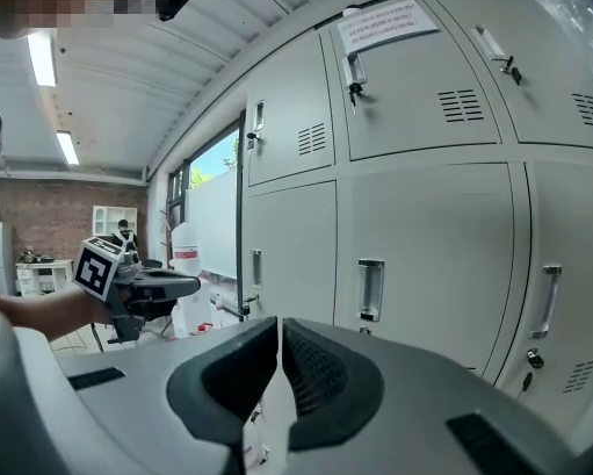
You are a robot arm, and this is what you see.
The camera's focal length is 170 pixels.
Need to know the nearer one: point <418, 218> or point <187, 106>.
point <418, 218>
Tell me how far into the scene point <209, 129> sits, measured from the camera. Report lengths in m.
1.92
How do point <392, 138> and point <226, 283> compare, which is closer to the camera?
point <392, 138>
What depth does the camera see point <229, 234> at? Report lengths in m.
1.93
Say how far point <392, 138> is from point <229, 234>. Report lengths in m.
1.92
